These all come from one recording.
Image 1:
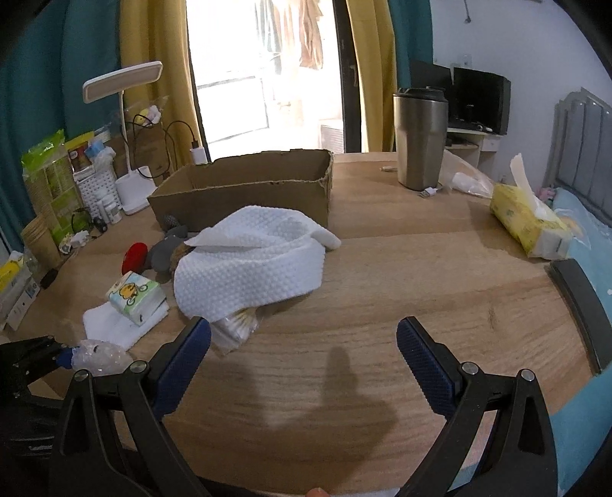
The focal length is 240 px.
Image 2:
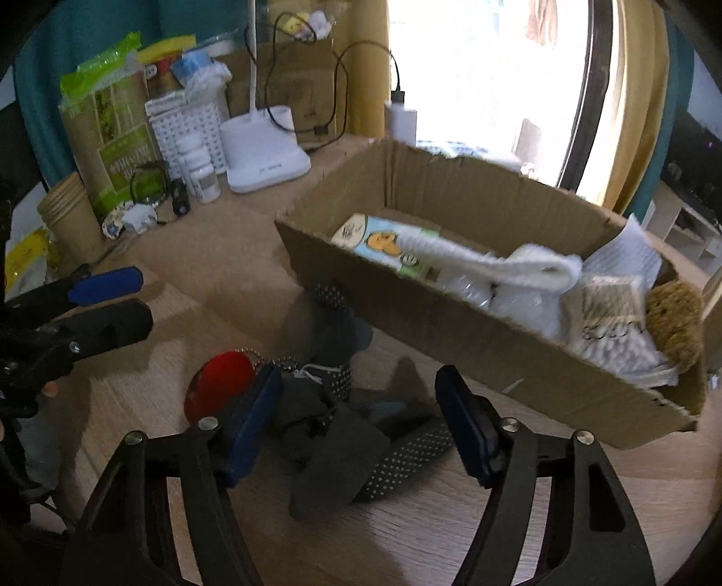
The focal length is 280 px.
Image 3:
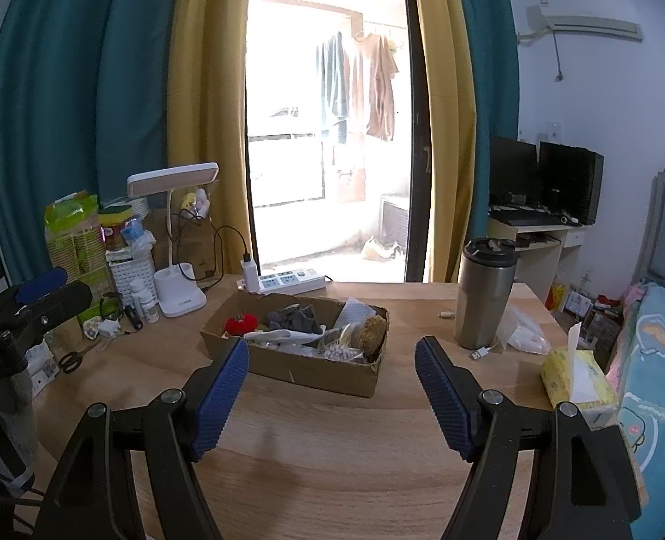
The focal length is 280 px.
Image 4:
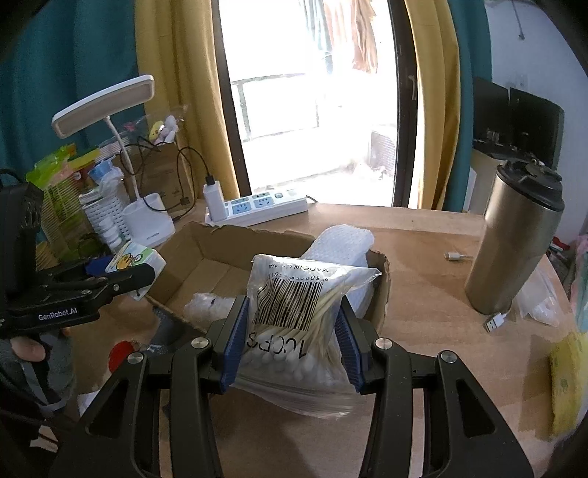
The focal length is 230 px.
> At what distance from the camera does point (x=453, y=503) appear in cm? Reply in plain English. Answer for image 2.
The depth of point (x=453, y=503) is 10.0 centimeters.
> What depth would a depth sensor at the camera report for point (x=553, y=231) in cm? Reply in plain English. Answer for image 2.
Point (x=553, y=231) has a depth from the camera of 16.0 centimeters.
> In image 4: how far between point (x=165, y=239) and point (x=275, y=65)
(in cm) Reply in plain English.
The 3D distance between point (x=165, y=239) and point (x=275, y=65) comes to 164.0 centimeters.
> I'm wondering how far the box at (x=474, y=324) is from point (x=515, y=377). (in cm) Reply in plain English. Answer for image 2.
Going straight from point (x=515, y=377) to the box at (x=474, y=324) covers 4.2 centimeters.
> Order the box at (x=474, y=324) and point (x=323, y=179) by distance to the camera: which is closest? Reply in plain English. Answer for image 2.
Comparing how far the box at (x=474, y=324) and point (x=323, y=179) are from the camera, the nearer is the box at (x=474, y=324).
